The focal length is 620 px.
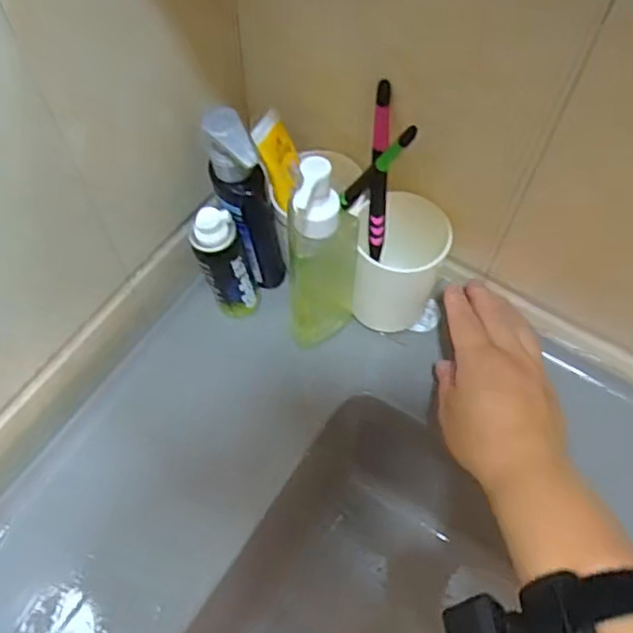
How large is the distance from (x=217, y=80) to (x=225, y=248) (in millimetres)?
116

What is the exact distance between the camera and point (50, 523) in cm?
41.8

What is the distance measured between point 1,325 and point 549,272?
0.357m

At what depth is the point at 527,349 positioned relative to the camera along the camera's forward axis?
1.307 feet

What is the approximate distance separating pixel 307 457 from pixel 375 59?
26.8 cm

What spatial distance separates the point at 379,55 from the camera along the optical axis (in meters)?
0.367

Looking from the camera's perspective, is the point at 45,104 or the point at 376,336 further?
the point at 376,336

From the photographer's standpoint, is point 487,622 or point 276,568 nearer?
point 487,622

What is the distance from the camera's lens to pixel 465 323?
1.358ft

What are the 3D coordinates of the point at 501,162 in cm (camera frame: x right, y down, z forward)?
(11.1, -9.2, 37.2)

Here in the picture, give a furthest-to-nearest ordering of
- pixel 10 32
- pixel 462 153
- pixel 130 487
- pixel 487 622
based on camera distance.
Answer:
pixel 130 487 > pixel 462 153 > pixel 487 622 > pixel 10 32

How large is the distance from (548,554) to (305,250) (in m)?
0.212

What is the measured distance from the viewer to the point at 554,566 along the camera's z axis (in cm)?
28.7

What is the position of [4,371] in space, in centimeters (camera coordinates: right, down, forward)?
(-19.9, 3.5, 39.4)

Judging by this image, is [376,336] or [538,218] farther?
[376,336]

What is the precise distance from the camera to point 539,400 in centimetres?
37.0

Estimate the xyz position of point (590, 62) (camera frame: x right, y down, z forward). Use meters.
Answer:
(0.132, -0.122, 0.297)

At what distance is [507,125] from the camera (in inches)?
13.86

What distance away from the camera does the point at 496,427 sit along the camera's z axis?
0.358m

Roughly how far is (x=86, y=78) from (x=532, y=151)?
0.816ft

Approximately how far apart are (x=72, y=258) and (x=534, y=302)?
0.324m

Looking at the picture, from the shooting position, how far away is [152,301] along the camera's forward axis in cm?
48.1

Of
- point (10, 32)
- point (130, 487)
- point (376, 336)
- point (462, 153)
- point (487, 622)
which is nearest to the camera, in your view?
point (10, 32)
